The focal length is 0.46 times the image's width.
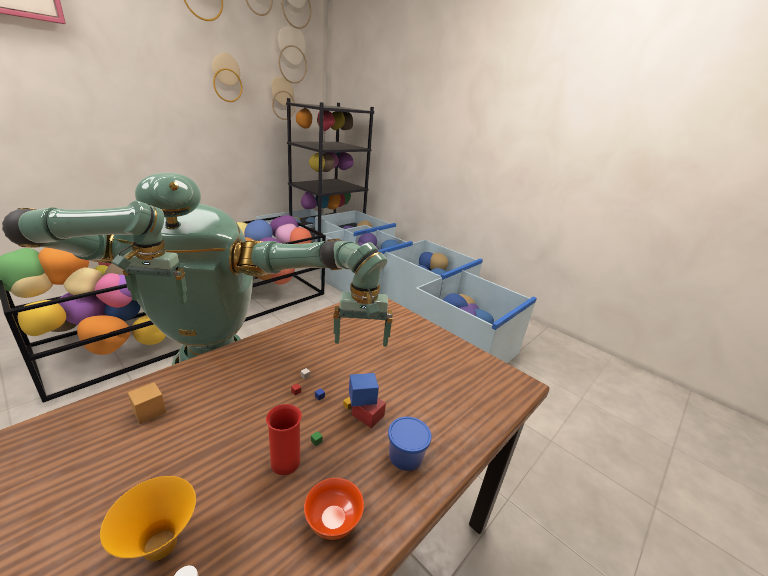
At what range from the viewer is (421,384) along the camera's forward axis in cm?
116.4

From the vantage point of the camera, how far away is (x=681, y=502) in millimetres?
1756

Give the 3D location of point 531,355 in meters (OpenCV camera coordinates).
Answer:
(1.088, 0.498, 2.718)

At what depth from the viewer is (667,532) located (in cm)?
161.8

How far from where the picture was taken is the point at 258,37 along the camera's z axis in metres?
3.509

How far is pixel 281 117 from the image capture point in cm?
396.9

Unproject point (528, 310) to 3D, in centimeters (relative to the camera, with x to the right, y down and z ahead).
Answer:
(97.3, 15.2, 248.2)

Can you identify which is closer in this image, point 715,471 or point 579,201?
point 715,471

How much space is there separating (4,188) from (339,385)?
10.563 ft

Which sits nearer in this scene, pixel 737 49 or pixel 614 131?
pixel 737 49

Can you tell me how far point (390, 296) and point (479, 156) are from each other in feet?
4.642

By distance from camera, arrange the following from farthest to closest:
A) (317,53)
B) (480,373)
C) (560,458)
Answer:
(317,53), (560,458), (480,373)

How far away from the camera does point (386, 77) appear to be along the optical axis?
141.51 inches

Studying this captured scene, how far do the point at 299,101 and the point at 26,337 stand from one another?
3.214 m

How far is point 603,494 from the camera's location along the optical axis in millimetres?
1755

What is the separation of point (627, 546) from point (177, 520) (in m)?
1.772

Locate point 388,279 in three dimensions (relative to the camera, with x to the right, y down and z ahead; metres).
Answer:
(0.038, -0.072, 3.131)

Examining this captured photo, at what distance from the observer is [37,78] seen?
2593 mm

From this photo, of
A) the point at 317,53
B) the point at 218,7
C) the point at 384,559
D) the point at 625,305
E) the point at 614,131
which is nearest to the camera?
the point at 384,559

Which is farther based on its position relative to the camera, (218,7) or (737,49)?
(218,7)

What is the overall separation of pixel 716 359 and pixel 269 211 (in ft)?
13.774

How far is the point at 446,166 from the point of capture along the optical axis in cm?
339.2

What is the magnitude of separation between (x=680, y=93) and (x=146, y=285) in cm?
292.8
